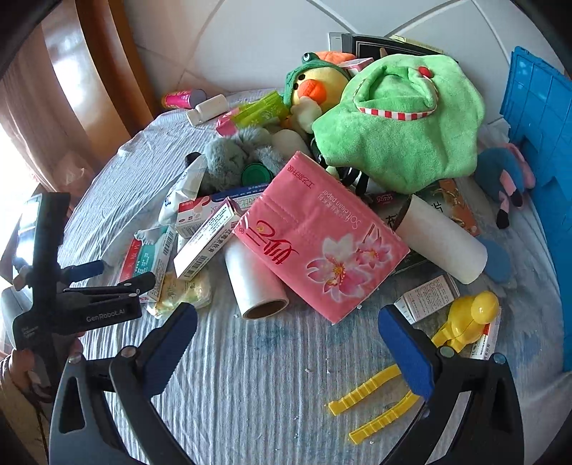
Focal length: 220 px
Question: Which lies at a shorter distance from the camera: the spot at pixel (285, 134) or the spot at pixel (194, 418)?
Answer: the spot at pixel (194, 418)

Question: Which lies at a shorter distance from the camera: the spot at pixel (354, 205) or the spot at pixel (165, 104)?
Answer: the spot at pixel (354, 205)

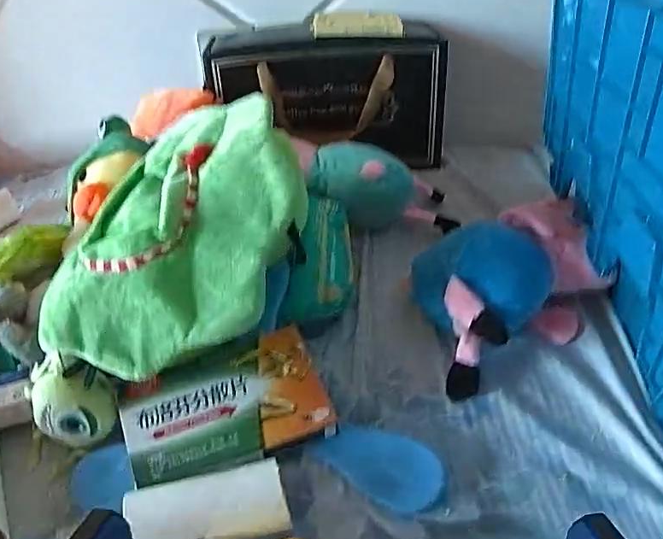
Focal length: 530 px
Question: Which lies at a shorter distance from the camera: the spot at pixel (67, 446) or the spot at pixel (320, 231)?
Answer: the spot at pixel (67, 446)

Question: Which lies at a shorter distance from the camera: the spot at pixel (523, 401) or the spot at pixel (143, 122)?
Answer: the spot at pixel (523, 401)

